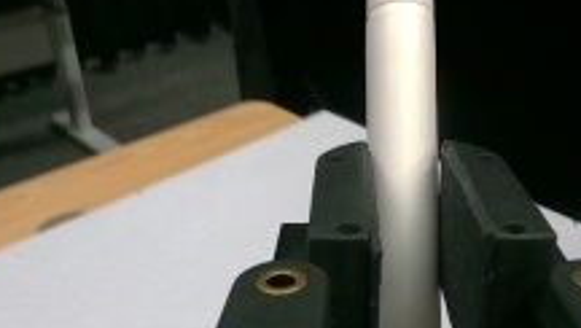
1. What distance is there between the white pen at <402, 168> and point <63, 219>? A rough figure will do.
~39 cm
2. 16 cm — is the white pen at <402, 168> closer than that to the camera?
yes
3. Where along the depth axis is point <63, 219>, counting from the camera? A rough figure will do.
~44 cm
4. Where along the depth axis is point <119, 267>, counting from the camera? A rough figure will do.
~37 cm
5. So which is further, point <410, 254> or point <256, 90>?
point <256, 90>
